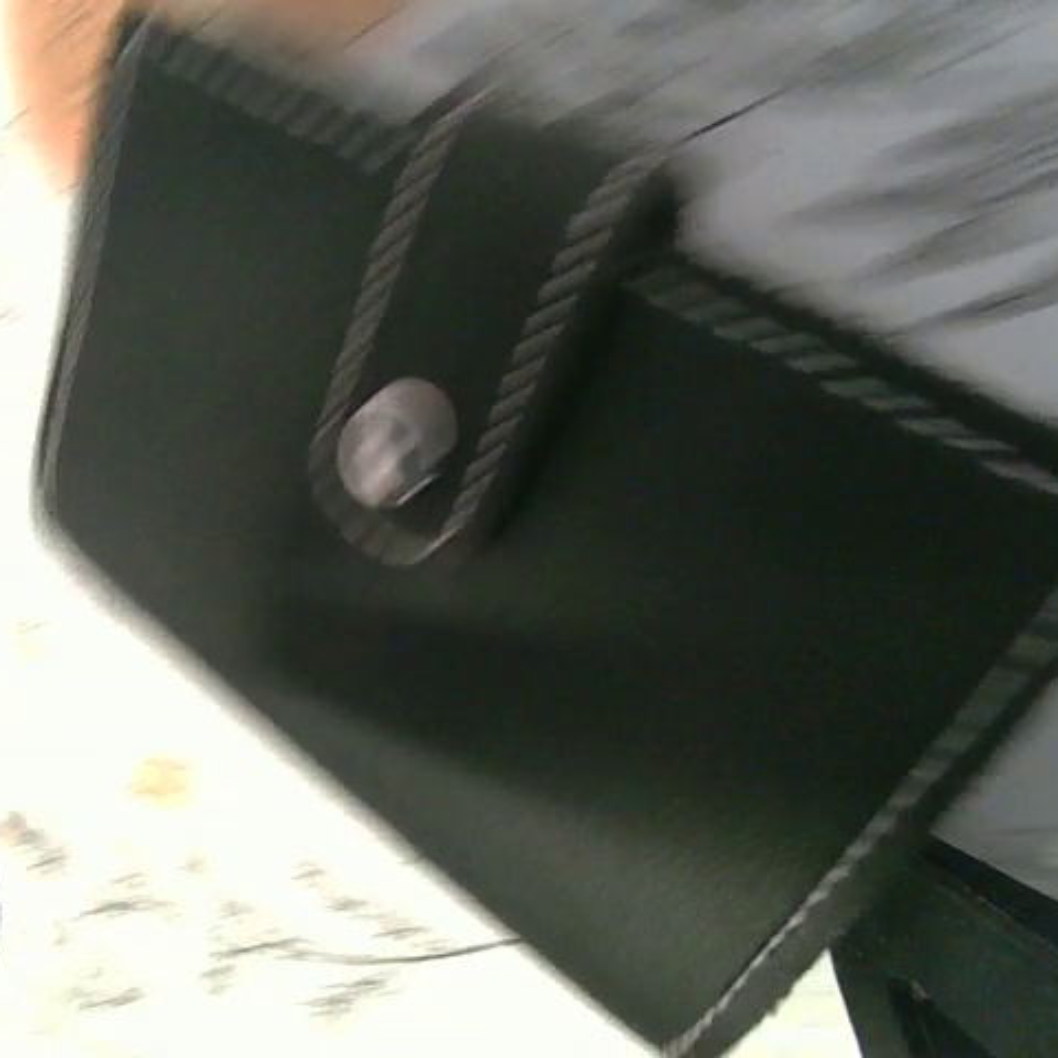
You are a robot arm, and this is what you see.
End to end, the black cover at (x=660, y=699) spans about 10.3 cm.
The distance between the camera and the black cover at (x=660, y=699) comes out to 8.2 cm.
